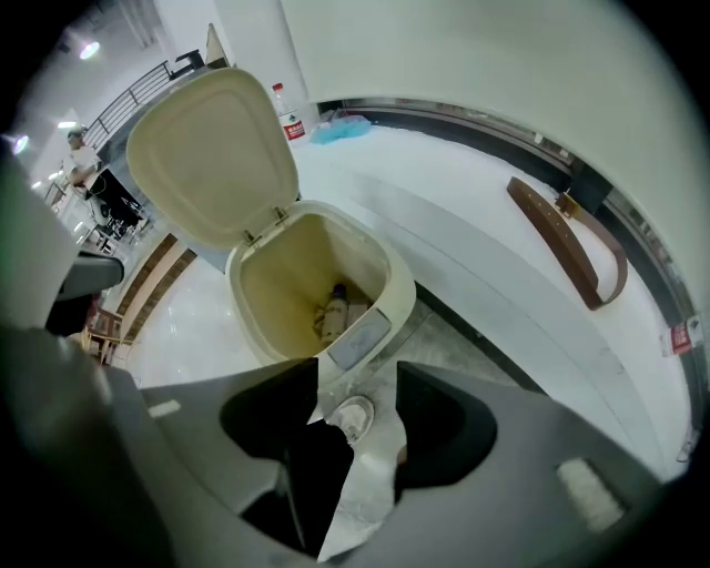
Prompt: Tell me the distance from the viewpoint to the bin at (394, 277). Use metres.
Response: 0.183 m

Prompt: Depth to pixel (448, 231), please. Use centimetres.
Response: 26.0 cm

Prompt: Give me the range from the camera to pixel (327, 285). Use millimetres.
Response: 523 mm

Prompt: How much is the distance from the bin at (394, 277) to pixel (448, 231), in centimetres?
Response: 16.0 cm

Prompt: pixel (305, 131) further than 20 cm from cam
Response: Yes

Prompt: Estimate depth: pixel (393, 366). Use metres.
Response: 0.475 m

